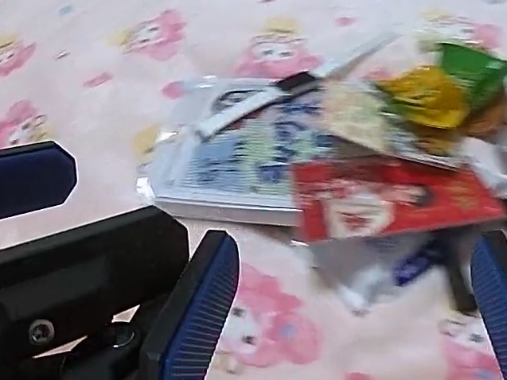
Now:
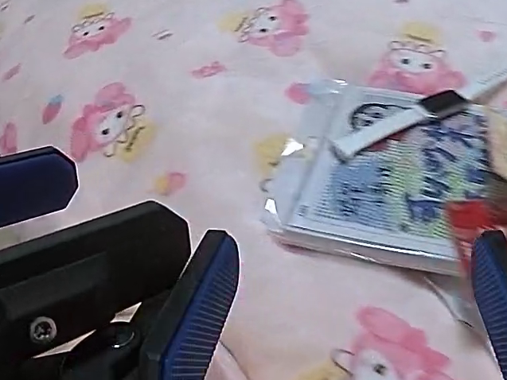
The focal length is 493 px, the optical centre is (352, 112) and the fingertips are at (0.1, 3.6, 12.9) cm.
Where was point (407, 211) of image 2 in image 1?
[258, 175]
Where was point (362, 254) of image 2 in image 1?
[218, 215]
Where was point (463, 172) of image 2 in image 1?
[312, 138]
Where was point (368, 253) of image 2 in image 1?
[223, 213]
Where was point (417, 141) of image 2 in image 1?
[271, 117]
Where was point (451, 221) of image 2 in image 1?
[297, 180]
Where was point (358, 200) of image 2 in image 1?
[216, 171]
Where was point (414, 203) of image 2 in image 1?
[265, 168]
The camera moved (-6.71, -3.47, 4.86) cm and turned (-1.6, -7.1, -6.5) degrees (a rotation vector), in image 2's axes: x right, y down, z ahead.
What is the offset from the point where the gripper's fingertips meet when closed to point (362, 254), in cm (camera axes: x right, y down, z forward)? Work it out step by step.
In image 1: (218, 215)
Lens distortion: too large to triangulate
Estimated depth ≈ 30.6 cm
Right of the camera ≈ 0.6 cm
Down from the camera ≈ 9.1 cm
Offset = (right, down, depth) − fingertips = (0.6, 9.1, 30.6) − (0.1, 3.6, 12.9) = (0.5, 5.5, 17.7) cm
Would the fingertips close on that exact spot? no
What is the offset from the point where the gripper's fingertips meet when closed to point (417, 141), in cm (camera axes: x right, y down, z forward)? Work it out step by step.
In image 1: (271, 117)
Lens distortion: small
Without the rotation = (271, 117) rotated by (1.6, 7.1, 6.5) degrees = (333, 98)
Shift in x = 333 − 417 = -84 px
Pixels from centre = 333 − 352 = -19 px
Depth = (focal length × move right − pixels from centre × move ahead) / shift = (493 × (-6.71) − (-19) × 4.86) / (-84) = (-3308.03 − (-92.34)) / (-84) = -3215.69 / (-84) = 38.3 cm
Right of the camera = (x − centre x) × depth / focal length = (417 − 352) × 38.3 / 493 = 5.0 cm
Down from the camera = (y − centre y) × depth / focal length = (141 − 112) × 38.3 / 493 = 2.3 cm
Offset = (right, down, depth) − fingertips = (5.0, 2.3, 38.3) − (0.1, 3.6, 12.9) = (4.9, -1.3, 25.4) cm
Would the fingertips close on that exact spot? no
